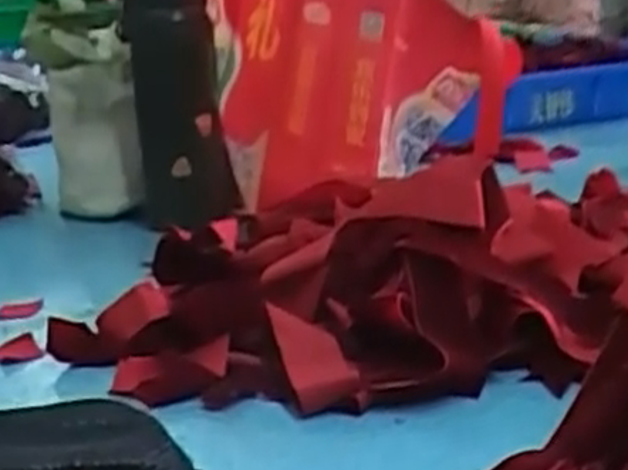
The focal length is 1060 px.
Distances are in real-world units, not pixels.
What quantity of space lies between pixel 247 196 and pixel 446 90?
10.25 inches

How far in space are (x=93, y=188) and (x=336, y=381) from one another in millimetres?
494

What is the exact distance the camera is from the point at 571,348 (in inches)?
26.96

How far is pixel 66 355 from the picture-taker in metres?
0.720

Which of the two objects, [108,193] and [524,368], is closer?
[524,368]

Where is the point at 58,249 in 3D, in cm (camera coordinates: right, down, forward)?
(-25.6, 1.4, 106.1)

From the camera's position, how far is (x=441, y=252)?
690mm

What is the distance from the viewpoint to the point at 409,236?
70.2 cm

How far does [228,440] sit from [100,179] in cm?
49.5

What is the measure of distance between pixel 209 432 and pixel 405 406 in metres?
0.119

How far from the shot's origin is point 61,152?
1065mm

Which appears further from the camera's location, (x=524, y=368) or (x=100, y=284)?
(x=100, y=284)

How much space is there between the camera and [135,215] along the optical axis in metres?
1.057

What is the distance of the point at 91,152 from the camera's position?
105.2 centimetres

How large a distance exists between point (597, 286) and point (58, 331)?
0.371m

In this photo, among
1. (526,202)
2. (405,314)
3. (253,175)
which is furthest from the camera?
(253,175)

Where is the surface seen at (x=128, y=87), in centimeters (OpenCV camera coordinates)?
(-17.5, -13.9, 101.0)

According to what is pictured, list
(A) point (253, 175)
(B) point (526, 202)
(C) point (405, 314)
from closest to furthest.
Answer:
(C) point (405, 314)
(B) point (526, 202)
(A) point (253, 175)

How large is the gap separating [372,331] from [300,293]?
5.8 cm

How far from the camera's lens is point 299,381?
63.7 cm

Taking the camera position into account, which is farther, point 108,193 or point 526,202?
point 108,193

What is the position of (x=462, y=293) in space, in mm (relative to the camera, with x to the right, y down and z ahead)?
(97, 38, 698)

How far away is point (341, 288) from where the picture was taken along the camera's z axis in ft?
2.295
